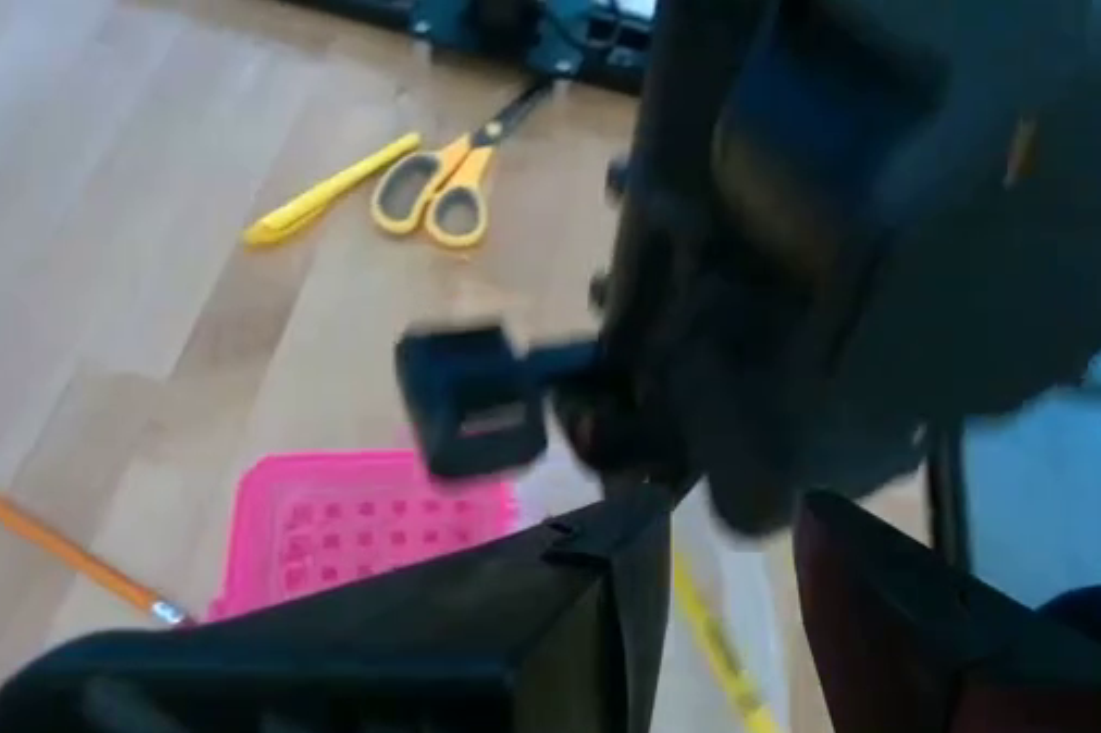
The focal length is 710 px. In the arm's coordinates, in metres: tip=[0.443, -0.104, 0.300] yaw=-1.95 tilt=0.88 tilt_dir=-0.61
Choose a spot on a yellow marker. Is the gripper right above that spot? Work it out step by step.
Yellow marker: pixel (331, 188)
Where the gripper would land: (515, 698)
Gap right in the picture ≈ -0.147 m
Gap up in the picture ≈ 0.302 m
Picture right, in the arm's axes = (cos(yaw), sin(yaw)) = (cos(-1.95), sin(-1.95)) = (-0.370, -0.929)
Picture up, in the arm's axes = (-sin(yaw), cos(yaw)) = (0.929, -0.370)
Move = gap right × picture right + gap up × picture up = -0.147 × (-0.370, -0.929) + 0.302 × (0.929, -0.370) = (0.335, 0.025) m
Goal = tip + move = (0.443, -0.104) + (0.335, 0.025) = (0.778, -0.079) m
Length of the move = √(0.335² + 0.025²) = 0.336 m
Lined up (within 0.02 m)? 0.336 ≥ 0.02, so no
